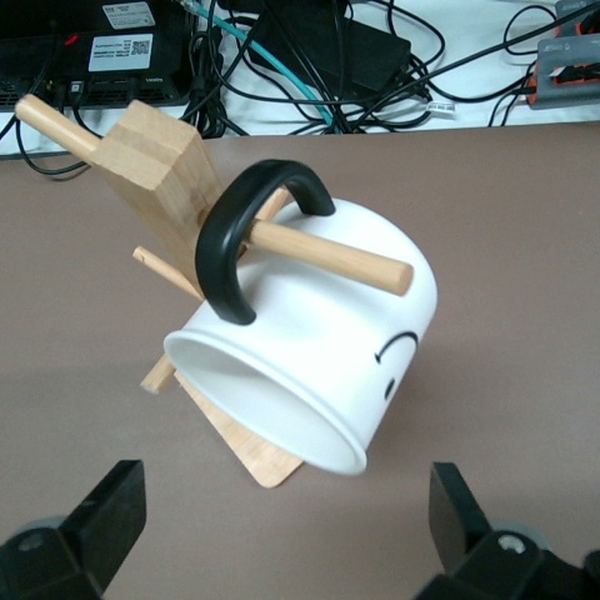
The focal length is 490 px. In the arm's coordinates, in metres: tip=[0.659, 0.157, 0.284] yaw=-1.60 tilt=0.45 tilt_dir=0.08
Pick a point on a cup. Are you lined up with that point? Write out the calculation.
Cup: pixel (309, 375)
Going straight down, the gripper lands at: (327, 488)
Gap right in the picture ≈ 0.009 m (measured parallel to the ground, though from here the point appears left of the landing spot)
Gap up in the picture ≈ 0.038 m
Picture right, in the arm's axes = (cos(yaw), sin(yaw)) = (cos(-1.60), sin(-1.60)) = (-0.029, -1.000)
Picture up, in the arm's axes = (-sin(yaw), cos(yaw)) = (1.000, -0.029)
Move = gap right · picture right + gap up · picture up = 0.009 · (-0.029, -1.000) + 0.038 · (1.000, -0.029) = (0.038, -0.010) m
Target = tip + move = (0.659, 0.157) + (0.038, -0.010) = (0.697, 0.147) m
Length of the move = √(0.038² + (-0.010)²) = 0.039 m
Lined up (within 0.02 m)? 0.039 ≥ 0.02, so no
